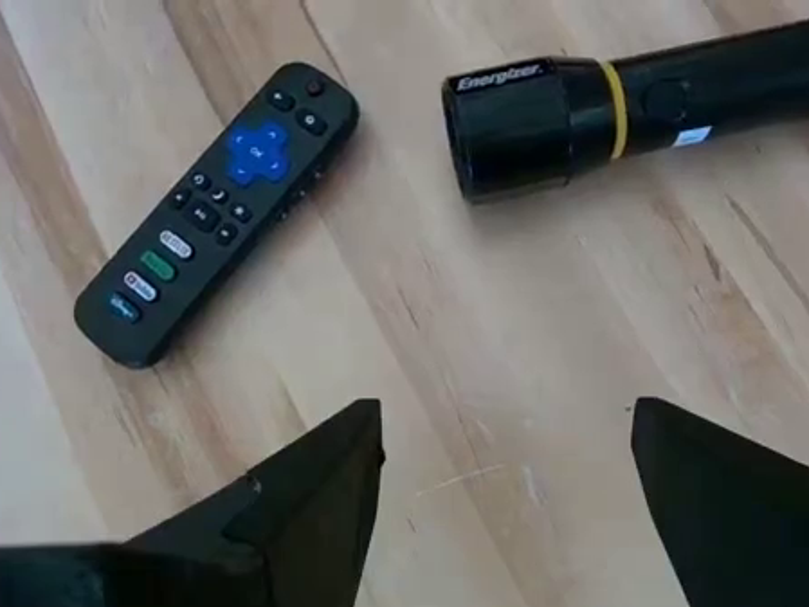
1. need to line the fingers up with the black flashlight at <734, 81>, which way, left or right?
Right.
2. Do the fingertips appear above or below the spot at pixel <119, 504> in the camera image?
The fingertips appear above the spot at pixel <119, 504> in the camera image.
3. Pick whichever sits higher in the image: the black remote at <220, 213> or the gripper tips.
In the image, the black remote at <220, 213> appears higher than the gripper tips.
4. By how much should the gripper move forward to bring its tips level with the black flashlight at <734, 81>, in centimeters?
About 13.4 centimeters, forward only.
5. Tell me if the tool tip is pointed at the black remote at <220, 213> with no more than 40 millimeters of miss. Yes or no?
No.
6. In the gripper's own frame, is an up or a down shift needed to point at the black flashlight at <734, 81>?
Go up.
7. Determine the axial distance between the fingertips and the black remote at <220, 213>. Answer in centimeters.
Approximately 13.1 centimeters.
